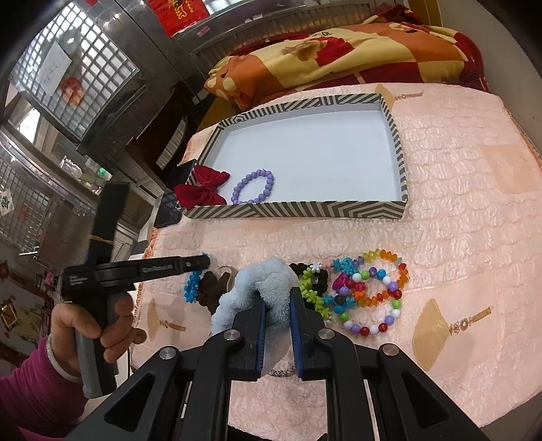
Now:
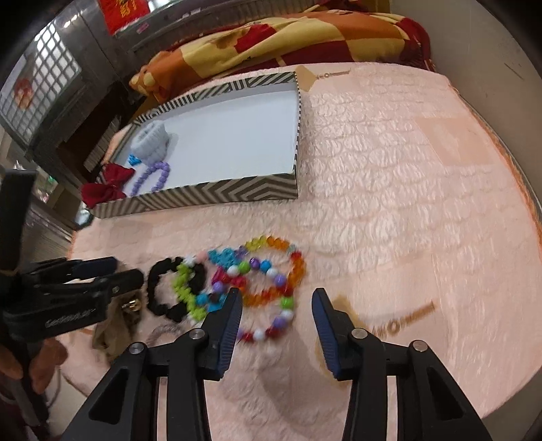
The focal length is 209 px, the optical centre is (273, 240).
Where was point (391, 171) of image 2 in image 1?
[465, 198]
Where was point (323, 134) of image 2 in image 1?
[413, 161]
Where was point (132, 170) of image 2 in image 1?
[226, 174]
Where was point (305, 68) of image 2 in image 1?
[384, 88]
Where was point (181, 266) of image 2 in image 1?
[306, 272]
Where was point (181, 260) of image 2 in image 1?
[306, 266]
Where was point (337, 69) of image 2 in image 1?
[411, 90]
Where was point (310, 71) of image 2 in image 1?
[389, 91]
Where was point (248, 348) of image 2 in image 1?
[362, 339]
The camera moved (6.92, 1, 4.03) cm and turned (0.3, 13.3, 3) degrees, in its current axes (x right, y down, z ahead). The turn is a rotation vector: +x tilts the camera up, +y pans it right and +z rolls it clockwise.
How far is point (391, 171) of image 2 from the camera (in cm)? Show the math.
Same point in image 1: (465, 198)
Lens distortion: too large to triangulate
Depth by eye ≈ 18.6 cm
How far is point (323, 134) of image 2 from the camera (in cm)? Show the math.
Same point in image 1: (413, 161)
Lens distortion: too large to triangulate
Depth by eye ≈ 22.2 cm
